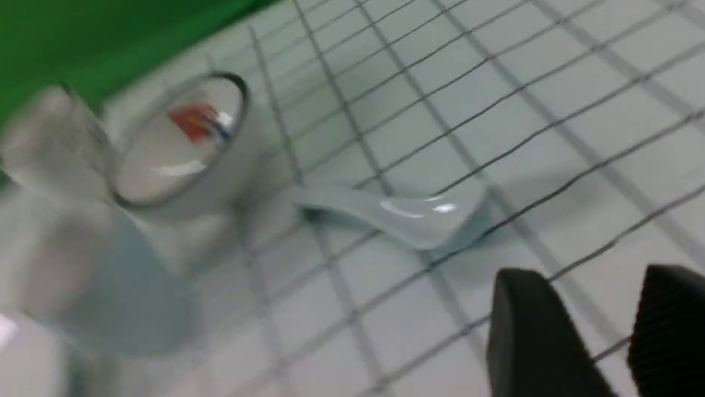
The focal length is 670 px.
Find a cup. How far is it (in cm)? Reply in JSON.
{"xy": [51, 149], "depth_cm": 48.6}
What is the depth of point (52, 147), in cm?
48.6
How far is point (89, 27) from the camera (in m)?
0.638
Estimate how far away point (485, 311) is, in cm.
29.6
